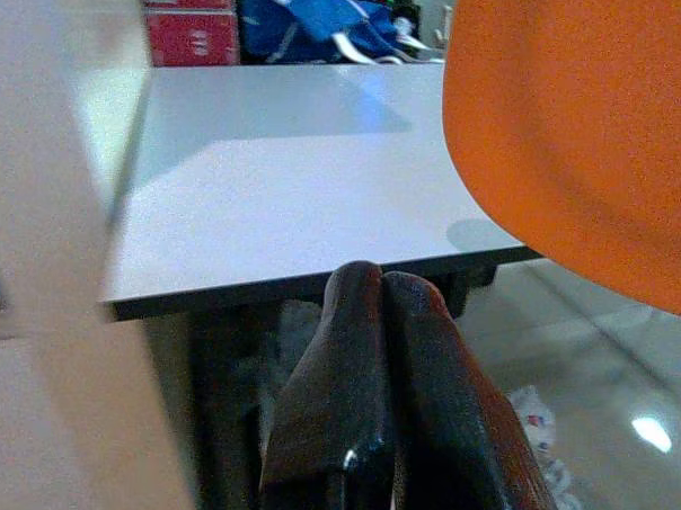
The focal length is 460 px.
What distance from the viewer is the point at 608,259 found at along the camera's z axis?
8.32 inches

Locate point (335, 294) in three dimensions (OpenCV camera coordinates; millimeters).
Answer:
(-1, 8, 88)

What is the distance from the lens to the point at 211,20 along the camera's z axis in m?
0.841

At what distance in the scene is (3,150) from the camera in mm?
291

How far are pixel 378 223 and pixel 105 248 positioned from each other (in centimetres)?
20.8

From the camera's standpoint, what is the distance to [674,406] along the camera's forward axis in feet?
3.509

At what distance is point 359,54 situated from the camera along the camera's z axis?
100.5cm

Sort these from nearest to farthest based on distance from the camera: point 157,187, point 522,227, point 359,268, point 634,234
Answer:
point 359,268, point 634,234, point 522,227, point 157,187

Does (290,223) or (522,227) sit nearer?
(522,227)

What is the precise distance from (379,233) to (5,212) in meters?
0.260

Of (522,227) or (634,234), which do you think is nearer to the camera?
(634,234)

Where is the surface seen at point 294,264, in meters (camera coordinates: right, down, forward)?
(-0.029, 0.006, 0.296)

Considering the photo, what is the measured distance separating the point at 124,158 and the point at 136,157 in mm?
20

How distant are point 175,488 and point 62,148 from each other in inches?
15.66

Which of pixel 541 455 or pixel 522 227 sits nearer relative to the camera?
pixel 522 227

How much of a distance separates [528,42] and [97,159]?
0.275 meters

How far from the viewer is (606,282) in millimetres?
218

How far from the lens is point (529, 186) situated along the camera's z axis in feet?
0.730

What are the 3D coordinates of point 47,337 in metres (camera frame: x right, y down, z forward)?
(-0.236, 0.066, 0.368)

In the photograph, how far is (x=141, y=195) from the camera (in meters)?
0.367

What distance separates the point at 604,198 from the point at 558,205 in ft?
0.070

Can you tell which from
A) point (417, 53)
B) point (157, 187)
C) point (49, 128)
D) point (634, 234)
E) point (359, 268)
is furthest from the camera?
point (417, 53)

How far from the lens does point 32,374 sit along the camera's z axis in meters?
0.383
